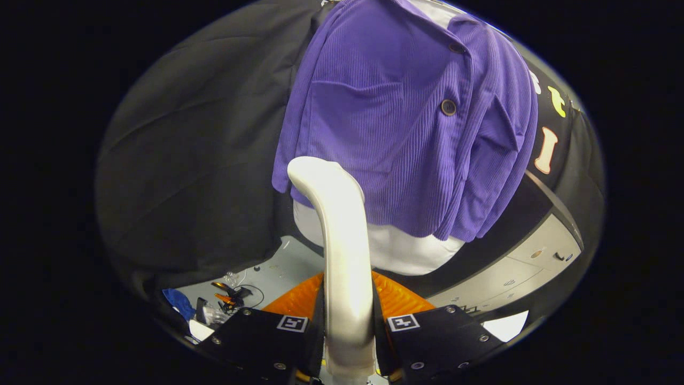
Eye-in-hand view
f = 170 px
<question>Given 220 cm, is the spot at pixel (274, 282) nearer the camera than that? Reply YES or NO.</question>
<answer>YES</answer>
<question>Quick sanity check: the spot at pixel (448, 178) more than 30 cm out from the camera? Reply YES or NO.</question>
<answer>NO</answer>
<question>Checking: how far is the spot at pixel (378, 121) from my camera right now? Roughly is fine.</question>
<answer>Around 18 cm</answer>
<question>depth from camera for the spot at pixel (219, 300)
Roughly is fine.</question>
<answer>Around 76 cm</answer>
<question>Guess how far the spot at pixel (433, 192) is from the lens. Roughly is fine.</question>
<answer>Around 18 cm</answer>
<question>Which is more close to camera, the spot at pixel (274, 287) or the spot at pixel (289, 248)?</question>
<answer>The spot at pixel (274, 287)</answer>
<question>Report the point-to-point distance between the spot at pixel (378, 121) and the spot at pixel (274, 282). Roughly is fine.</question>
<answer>Around 132 cm</answer>
